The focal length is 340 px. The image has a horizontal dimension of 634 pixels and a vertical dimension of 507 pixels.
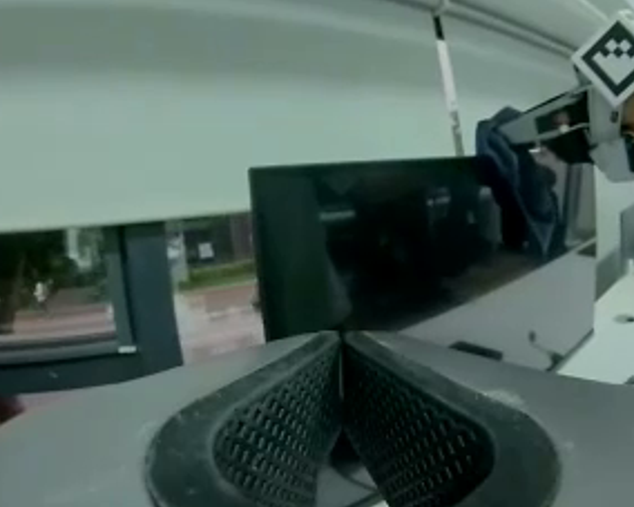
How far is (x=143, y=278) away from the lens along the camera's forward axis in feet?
2.052

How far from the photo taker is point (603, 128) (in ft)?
0.822

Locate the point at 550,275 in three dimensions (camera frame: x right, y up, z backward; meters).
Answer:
(0.343, -0.048, -0.450)

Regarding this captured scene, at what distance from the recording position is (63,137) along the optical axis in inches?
19.96

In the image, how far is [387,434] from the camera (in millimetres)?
97

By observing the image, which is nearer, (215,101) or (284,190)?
(284,190)

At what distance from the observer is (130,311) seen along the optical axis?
640 millimetres

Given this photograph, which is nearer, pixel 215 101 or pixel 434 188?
pixel 434 188

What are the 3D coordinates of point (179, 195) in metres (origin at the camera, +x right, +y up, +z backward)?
(-0.260, 0.102, -0.612)

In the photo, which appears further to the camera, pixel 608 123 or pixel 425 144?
pixel 425 144

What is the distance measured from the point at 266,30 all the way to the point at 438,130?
1.799 feet

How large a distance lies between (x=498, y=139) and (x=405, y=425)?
0.367 meters

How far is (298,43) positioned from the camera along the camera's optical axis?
2.212 feet

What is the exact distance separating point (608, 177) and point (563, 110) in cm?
9.3

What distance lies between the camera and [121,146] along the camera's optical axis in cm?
55.5

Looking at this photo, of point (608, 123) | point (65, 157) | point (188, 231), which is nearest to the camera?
point (608, 123)

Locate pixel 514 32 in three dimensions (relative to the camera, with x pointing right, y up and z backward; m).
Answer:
(0.781, 0.826, -1.003)

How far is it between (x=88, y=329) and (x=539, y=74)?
1.746m

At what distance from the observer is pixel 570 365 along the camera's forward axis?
662 millimetres

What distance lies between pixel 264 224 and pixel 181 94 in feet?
1.618

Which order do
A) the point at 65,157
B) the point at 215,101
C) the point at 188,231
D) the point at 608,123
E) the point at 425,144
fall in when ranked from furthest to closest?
1. the point at 425,144
2. the point at 188,231
3. the point at 215,101
4. the point at 65,157
5. the point at 608,123

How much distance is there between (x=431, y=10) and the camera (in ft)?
2.722

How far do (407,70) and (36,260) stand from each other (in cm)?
100.6
